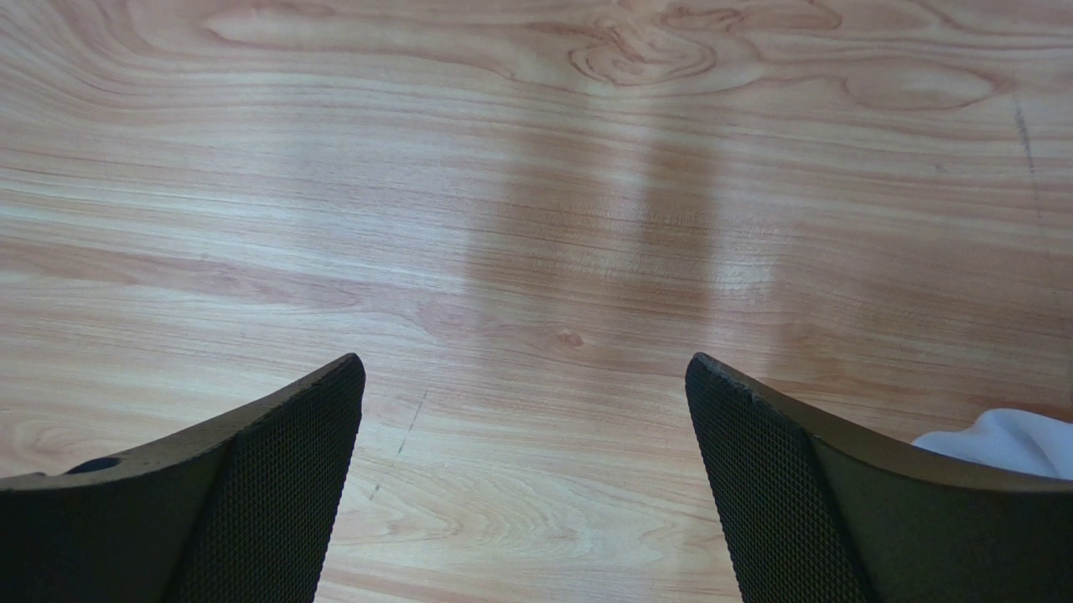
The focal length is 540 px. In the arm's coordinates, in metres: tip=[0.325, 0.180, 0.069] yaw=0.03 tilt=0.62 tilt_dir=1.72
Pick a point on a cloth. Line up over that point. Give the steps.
Cloth: at (1015, 440)
Spot straight below the gripper: (542, 308)
Error right in the picture ≈ 0.124 m
Error up in the picture ≈ -0.016 m
Picture right, in the arm's axes = (cos(yaw), sin(yaw)) = (cos(0.03), sin(0.03)) = (1.000, 0.030)
Picture up, in the arm's axes = (-sin(yaw), cos(yaw)) = (-0.030, 1.000)
Move = error right * picture right + error up * picture up = 0.124 * (1.000, 0.030) + (-0.016) * (-0.030, 1.000) = (0.124, -0.012) m
Target = tip + move = (0.325, 0.180) + (0.124, -0.012) = (0.449, 0.168) m
Distance to move = sqrt(0.124^2 + (-0.012)^2) = 0.125 m
Lined up already (within 0.02 m)? 0.125 >= 0.02, so no
